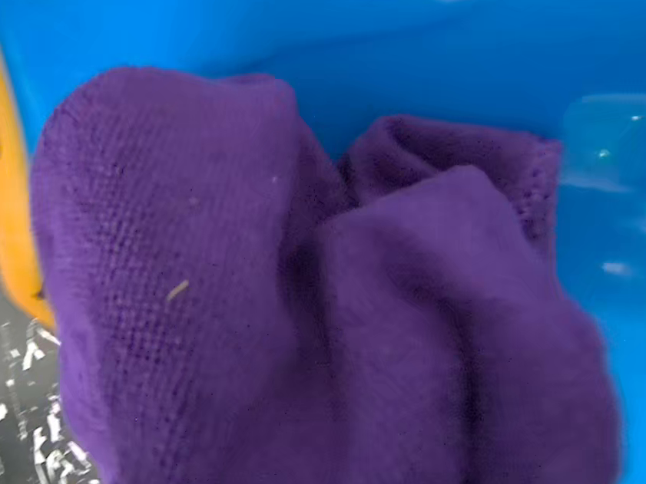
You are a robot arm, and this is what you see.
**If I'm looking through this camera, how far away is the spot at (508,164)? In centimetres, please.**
12.4

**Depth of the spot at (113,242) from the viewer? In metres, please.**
0.080

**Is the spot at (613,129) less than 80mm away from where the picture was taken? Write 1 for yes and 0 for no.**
0

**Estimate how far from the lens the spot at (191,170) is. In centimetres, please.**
8.6

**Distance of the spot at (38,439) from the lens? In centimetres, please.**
30.0

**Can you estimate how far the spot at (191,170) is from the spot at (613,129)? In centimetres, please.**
10.1

